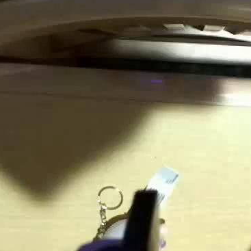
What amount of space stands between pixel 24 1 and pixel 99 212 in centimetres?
26.0

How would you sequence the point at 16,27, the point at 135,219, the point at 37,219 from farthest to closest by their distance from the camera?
the point at 37,219 → the point at 16,27 → the point at 135,219

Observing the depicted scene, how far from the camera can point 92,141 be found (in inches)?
21.61

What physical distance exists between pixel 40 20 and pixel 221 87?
0.199m

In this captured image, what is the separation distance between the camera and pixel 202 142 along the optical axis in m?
0.535

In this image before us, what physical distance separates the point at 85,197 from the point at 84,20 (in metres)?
0.230

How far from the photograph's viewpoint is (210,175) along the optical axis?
0.546 meters

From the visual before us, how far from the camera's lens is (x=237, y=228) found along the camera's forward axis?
56.2 centimetres

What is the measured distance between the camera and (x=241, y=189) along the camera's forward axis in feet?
1.795

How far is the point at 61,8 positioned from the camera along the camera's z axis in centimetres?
40.5

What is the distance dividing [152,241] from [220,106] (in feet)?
1.331

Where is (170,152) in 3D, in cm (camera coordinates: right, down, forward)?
(5.0, 3.0, 54.4)

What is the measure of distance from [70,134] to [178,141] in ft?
0.378

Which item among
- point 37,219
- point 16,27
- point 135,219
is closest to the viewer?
point 135,219

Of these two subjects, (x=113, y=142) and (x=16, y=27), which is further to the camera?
(x=113, y=142)

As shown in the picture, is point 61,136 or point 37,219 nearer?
point 61,136

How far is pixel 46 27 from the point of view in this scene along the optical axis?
16.19 inches

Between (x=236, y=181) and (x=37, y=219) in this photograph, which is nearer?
(x=236, y=181)

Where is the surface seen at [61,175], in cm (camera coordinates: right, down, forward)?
(-6.9, 5.5, 56.6)

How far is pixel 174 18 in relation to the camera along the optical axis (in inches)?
15.57

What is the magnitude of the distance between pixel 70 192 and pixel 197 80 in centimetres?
18.9

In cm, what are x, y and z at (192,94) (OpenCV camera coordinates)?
(7.0, -3.3, 51.9)

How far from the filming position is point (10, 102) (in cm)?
54.5
